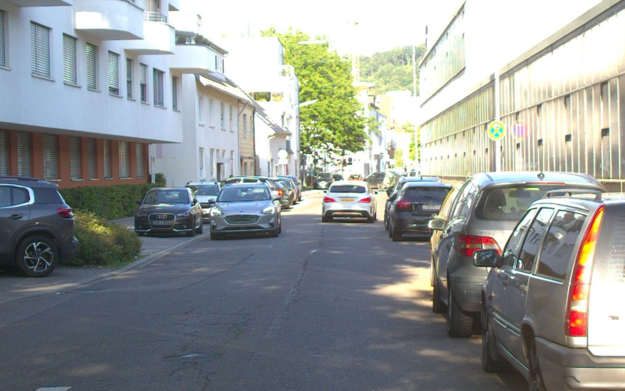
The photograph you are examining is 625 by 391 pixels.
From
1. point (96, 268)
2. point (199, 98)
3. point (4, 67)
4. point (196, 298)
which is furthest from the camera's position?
point (199, 98)

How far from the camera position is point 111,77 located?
52322mm

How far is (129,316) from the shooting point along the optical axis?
56.2 feet

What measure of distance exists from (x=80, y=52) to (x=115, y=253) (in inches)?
786

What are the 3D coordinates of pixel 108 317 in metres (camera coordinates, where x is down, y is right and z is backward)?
(1.35, -2.28, -17.15)

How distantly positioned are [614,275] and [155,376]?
172 inches

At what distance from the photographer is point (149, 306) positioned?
60.2ft

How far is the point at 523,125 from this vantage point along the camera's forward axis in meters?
47.5

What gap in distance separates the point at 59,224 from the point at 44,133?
78.2 feet

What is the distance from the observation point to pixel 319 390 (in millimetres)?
10803

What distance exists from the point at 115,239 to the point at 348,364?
17.6 m

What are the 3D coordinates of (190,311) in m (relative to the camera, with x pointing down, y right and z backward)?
(1.31, -1.39, -17.49)

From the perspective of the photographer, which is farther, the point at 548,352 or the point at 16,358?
the point at 16,358

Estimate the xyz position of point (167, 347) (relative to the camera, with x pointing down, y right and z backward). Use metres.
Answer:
(1.34, -1.29, -13.65)

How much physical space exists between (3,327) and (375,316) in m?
3.99

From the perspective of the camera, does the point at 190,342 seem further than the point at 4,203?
No

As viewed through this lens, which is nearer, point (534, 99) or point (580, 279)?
point (580, 279)

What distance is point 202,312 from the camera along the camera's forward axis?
56.4ft

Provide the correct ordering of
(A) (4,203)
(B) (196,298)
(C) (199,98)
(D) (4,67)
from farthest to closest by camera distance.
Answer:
(C) (199,98) > (D) (4,67) > (A) (4,203) > (B) (196,298)

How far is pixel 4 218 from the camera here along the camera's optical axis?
25.4 metres

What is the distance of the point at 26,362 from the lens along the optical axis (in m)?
12.9

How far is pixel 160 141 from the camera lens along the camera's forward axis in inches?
2734

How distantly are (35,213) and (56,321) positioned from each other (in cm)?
914
